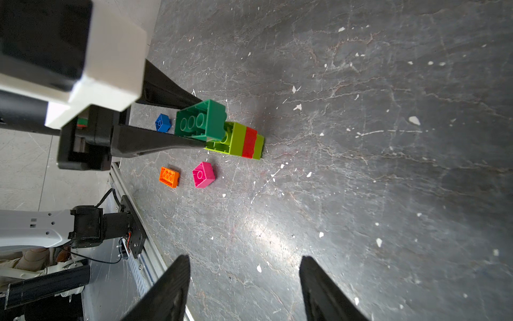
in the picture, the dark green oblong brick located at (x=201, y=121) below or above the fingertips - Above.
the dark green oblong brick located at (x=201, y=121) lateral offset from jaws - Left: 4.5 cm.
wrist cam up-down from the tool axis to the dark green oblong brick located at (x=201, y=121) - Up: 4.3 cm.
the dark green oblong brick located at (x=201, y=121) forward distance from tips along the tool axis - 10.5 cm.
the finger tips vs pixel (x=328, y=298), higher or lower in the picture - Higher.
